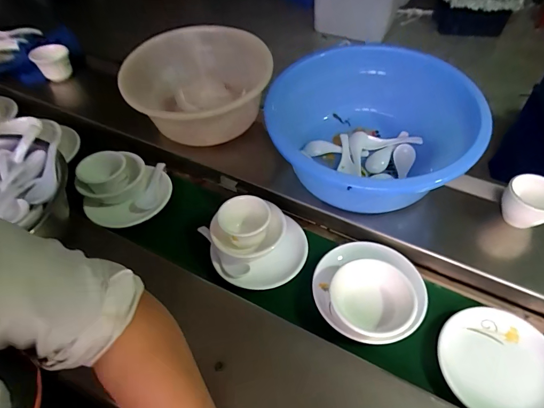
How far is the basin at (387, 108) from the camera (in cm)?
57.0
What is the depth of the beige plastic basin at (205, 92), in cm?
66.5
